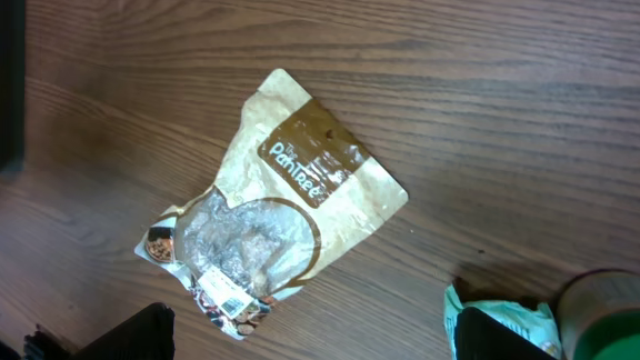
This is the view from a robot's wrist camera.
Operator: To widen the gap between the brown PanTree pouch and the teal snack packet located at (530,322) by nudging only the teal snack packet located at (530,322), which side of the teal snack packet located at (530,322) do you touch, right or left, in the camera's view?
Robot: left
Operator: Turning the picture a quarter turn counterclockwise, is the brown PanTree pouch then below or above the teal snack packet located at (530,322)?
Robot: below
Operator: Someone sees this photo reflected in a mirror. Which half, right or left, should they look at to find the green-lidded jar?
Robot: left
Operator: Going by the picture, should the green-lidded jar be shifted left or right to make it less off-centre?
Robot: left
